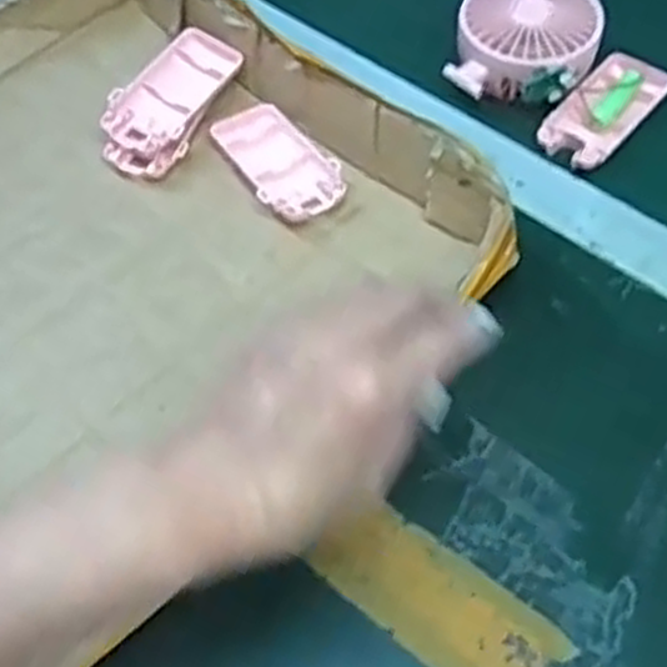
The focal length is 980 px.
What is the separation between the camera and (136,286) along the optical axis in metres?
0.553

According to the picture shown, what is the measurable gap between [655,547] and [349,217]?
244mm

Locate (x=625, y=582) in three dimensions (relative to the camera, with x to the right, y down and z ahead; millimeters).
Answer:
(132, 113, 452)

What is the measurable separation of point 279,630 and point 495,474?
12.9 cm

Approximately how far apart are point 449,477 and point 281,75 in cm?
27.6

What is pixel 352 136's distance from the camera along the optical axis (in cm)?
58.7

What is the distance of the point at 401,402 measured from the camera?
1.145ft

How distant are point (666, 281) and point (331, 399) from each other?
0.947ft

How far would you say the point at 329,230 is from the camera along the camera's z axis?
0.566m

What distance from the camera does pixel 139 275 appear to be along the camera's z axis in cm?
55.7

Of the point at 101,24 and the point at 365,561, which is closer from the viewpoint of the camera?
the point at 365,561

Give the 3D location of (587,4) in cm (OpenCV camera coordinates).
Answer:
(16.0, -20.9, 62.5)

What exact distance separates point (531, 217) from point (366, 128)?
0.110 m

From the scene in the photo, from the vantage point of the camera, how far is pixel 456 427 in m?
0.500

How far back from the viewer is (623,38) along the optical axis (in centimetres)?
77.3

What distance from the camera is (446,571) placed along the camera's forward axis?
1.500 ft

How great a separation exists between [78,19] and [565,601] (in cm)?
48.1

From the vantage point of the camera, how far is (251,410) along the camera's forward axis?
1.112ft

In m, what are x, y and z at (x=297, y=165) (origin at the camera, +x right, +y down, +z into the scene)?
(-0.022, -0.102, 0.588)
